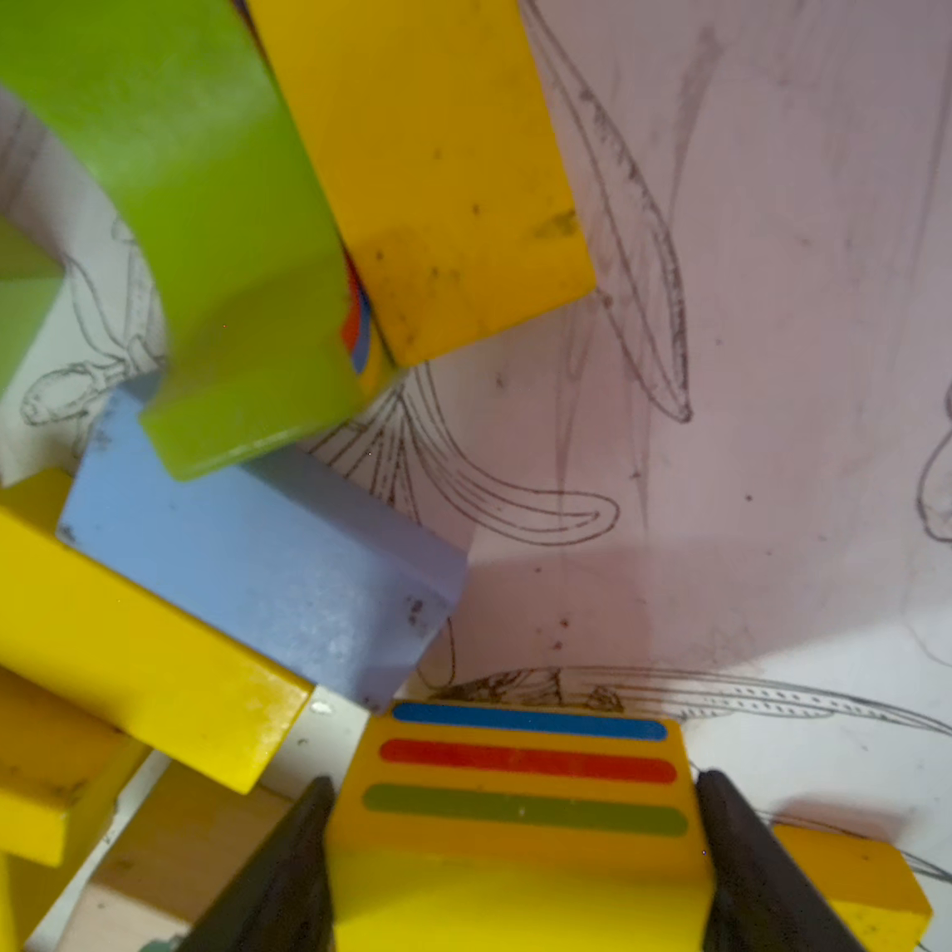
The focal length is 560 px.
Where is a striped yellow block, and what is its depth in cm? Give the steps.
Pixel: (520, 860)
Edge pixels: (329, 823), (710, 863)
Size in the image = √((710 − 329)² + (863 − 823)²) = 383 px
Actual size ≈ 5.5 cm
Depth = focal length × actual size / size in the image = 560 × 5.5 / 383 = 8.0 cm
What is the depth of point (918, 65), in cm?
7.9
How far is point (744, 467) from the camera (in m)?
0.10
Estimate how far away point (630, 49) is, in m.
0.08
